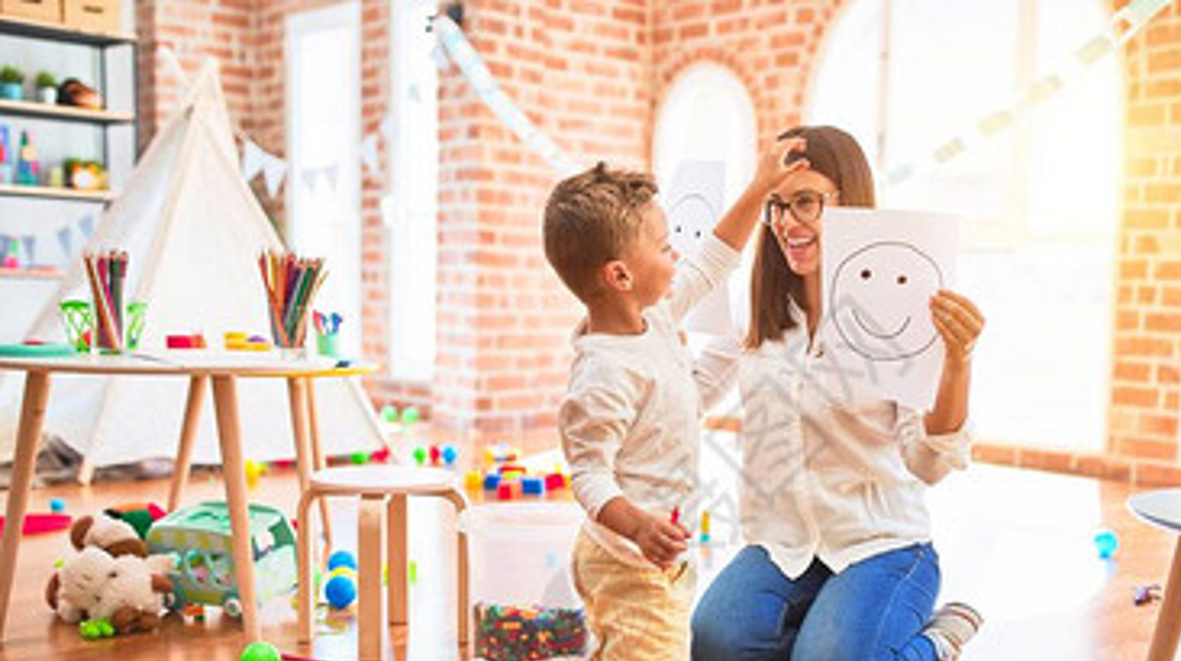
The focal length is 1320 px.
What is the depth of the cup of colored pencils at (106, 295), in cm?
223.8
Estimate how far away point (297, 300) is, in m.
2.432
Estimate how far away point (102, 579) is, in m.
2.326
